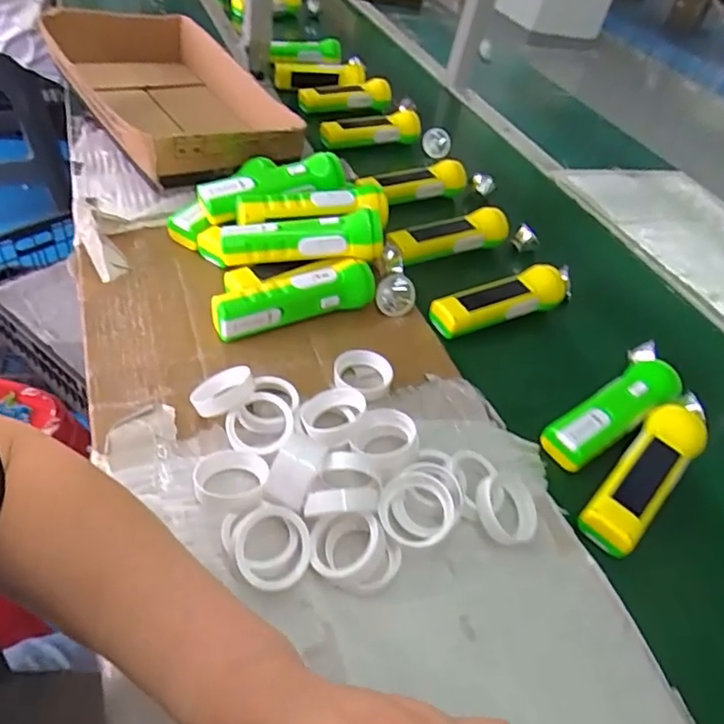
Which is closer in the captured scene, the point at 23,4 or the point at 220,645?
the point at 220,645

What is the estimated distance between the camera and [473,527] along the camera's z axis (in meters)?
0.41

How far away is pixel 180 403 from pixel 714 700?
0.56 metres

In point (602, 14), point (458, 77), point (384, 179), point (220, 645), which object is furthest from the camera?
point (602, 14)

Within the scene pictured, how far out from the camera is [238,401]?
17.15 inches

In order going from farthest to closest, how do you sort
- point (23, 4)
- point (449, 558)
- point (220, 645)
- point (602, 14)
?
1. point (602, 14)
2. point (23, 4)
3. point (449, 558)
4. point (220, 645)

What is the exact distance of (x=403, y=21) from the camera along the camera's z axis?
3.697 feet

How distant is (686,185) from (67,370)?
1120 mm

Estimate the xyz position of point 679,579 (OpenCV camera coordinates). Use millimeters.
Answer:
(320, 219, 553)

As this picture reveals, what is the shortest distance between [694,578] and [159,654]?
20.69 inches

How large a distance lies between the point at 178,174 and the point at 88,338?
0.25m

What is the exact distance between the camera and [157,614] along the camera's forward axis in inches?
10.02

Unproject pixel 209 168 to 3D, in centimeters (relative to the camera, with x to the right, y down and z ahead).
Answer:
(-18.1, -23.0, 65.4)

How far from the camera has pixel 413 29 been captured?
111.9 cm

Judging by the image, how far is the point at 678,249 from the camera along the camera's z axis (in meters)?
0.69

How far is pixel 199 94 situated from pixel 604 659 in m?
0.86

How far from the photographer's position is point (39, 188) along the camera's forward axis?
1.62m

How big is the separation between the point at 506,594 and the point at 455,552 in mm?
44

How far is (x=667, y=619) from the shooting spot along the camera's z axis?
0.55m

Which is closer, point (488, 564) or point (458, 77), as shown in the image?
point (488, 564)

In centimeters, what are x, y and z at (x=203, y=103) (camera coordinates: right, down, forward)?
(-23.9, -38.9, 82.9)

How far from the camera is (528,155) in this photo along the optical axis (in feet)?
2.77

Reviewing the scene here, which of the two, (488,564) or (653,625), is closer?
(488,564)
